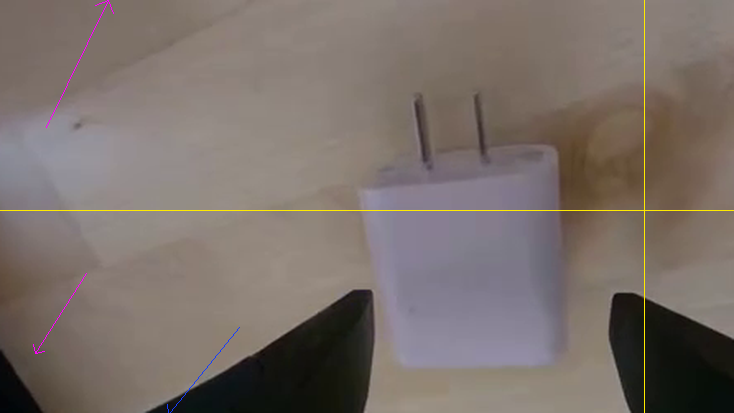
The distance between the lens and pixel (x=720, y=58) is 107 mm.
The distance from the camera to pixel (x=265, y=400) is 64 mm.
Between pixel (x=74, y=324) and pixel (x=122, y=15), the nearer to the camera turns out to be pixel (x=122, y=15).
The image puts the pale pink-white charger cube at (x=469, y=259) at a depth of 106 mm.
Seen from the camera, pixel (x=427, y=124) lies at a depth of 125 mm.
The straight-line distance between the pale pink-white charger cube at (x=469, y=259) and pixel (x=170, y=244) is 87 mm.
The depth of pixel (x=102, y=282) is 161 mm.
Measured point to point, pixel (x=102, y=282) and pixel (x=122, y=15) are 74 mm apart.
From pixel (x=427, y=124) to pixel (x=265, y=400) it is 79 mm.
